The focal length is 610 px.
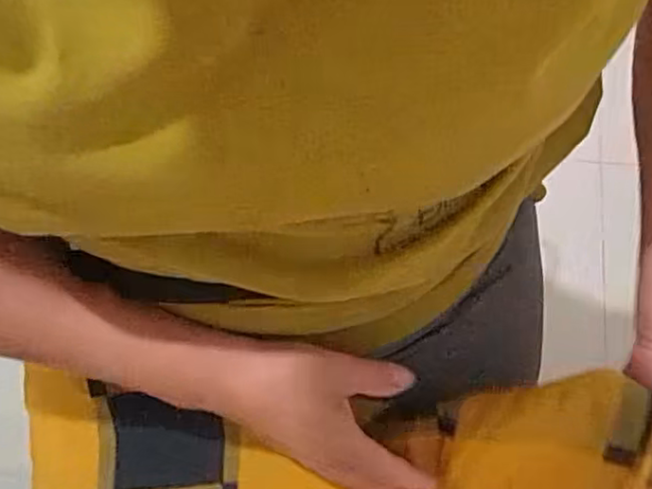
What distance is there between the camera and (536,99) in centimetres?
20.0

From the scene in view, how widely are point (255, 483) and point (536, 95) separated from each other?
336 mm

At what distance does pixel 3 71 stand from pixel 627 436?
33.9 cm

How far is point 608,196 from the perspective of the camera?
1.03m

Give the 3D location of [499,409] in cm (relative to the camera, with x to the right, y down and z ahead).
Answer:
(10.9, 10.3, 36.4)

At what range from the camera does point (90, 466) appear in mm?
427

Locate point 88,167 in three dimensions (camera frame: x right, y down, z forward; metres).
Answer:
(-0.073, -0.023, 0.202)

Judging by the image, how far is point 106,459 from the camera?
1.397 ft

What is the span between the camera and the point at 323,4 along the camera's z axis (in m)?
0.18

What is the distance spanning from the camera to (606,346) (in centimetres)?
98.5

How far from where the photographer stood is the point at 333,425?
1.158 ft

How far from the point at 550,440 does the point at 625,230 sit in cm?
77.7

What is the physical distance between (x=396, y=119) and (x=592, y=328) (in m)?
0.93

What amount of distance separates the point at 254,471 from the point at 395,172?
0.29m

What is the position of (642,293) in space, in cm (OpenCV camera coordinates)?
(20.0, 3.1, 36.8)

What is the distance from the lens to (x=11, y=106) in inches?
7.36

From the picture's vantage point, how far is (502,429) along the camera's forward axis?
1.175 ft

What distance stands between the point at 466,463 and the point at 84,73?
304 millimetres
